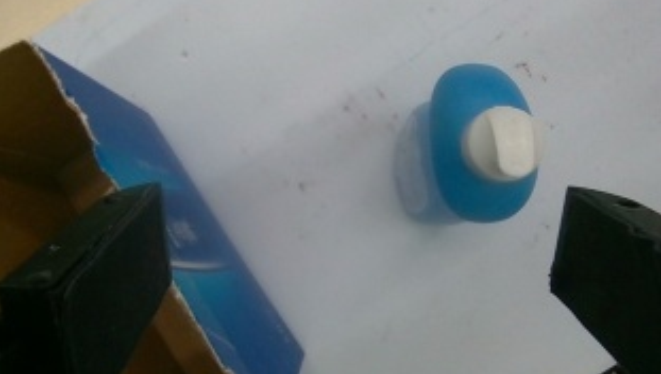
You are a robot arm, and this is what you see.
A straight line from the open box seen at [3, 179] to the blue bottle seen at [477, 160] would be 31.3 cm long.
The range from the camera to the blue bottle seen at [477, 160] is 20.2 cm.
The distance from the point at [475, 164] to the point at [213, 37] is 28.3 cm.
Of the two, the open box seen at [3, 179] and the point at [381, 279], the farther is the point at [381, 279].
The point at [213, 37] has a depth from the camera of 39.8 cm.
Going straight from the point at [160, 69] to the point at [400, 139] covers 21.8 cm.
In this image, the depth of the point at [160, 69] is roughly 39.8 cm.
